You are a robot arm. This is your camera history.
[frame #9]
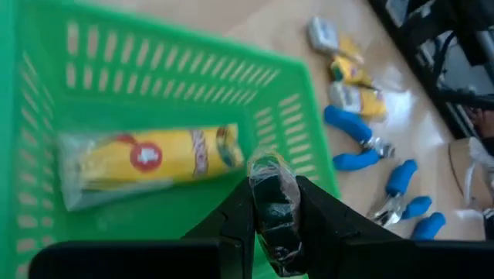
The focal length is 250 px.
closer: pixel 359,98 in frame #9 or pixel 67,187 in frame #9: Pixel 67,187 in frame #9
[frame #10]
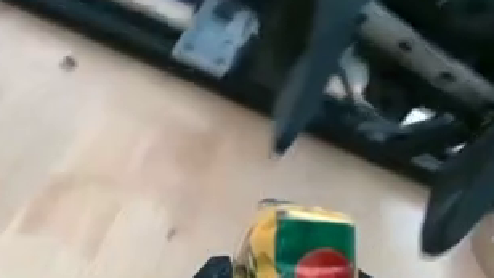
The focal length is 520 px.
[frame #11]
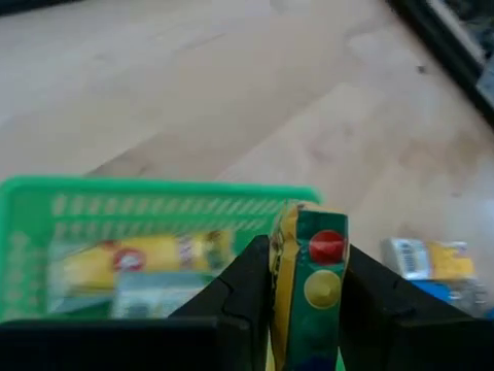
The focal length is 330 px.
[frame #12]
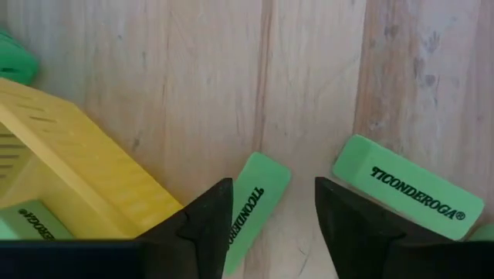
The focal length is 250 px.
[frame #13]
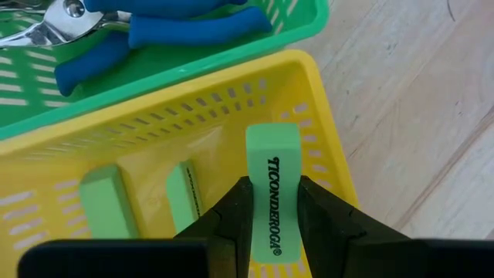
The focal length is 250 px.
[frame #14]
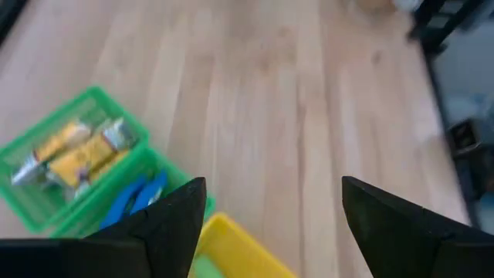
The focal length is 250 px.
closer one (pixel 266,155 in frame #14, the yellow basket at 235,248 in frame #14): The yellow basket at 235,248 in frame #14
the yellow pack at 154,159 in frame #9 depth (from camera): 125 mm
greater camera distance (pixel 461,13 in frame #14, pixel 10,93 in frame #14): Pixel 461,13 in frame #14
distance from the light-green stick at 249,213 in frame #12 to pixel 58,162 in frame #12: 86 mm
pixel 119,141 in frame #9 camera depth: 122 mm
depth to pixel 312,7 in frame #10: 168 mm
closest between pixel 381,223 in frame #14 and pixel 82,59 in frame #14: Pixel 381,223 in frame #14
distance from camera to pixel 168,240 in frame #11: 180 mm
